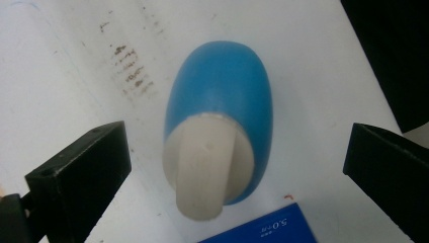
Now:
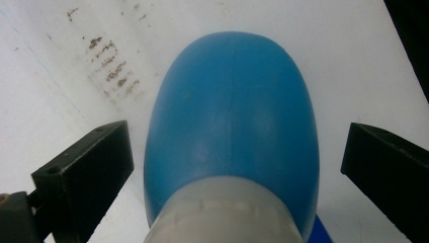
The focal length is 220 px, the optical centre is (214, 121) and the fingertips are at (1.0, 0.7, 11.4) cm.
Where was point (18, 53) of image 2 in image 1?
[56, 55]
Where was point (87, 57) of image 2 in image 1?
[112, 61]
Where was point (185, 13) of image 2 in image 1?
[195, 30]
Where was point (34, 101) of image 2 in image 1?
[64, 95]
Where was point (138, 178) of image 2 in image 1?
[145, 167]
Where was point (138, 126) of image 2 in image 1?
[150, 120]
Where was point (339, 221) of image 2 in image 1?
[319, 214]
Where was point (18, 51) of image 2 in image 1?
[57, 53]
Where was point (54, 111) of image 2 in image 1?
[79, 105]
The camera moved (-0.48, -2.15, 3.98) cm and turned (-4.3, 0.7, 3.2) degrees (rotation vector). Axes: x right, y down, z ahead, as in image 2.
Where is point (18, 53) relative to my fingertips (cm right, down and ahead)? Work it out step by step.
Match in image 1: (56, 55)
Lens distortion: small
Without the rotation = (56, 55) rotated by (4.3, -0.7, -3.2) degrees = (44, 45)
Disparity in x = 44 - 18 = 26 px
Pixels from centre = 44 - 214 = -170 px
Depth = (focal length * move right - pixels from centre * move ahead) / disparity = (220 * (-0.48) - (-170) * 3.98) / 26 = (-105.6 - (-676.6)) / 26 = 571 / 26 = 22.0 cm
Right of the camera ~ -19.8 cm
Down from the camera ~ -6.9 cm
Offset = (right, down, depth) - fingertips = (-19.8, -6.9, 22.0) - (1.0, 0.7, 11.4) = (-20.8, -7.6, 10.6) cm
Would closing now pinch that exact spot? no
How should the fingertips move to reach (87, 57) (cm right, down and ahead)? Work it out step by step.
Match in image 1: (112, 61)
Lens distortion: small
Without the rotation = (112, 61) rotated by (4.3, -0.7, -3.2) degrees = (103, 49)
Disparity in x = 103 - 87 = 16 px
Pixels from centre = 103 - 214 = -111 px
Depth = (focal length * move right - pixels from centre * move ahead) / disparity = (220 * (-0.48) - (-111) * 3.98) / 16 = (-105.6 - (-441.78)) / 16 = 336.18 / 16 = 21.0 cm
Right of the camera = (x - centre x) * depth / focal length = (87 - 214) * 21.0 / 220 = -12.1 cm
Down from the camera = (y - centre y) * depth / focal length = (57 - 121) * 21.0 / 220 = -6.1 cm
Offset = (right, down, depth) - fingertips = (-12.1, -6.1, 21.0) - (1.0, 0.7, 11.4) = (-13.1, -6.8, 9.6) cm
Would closing now pinch that exact spot? no
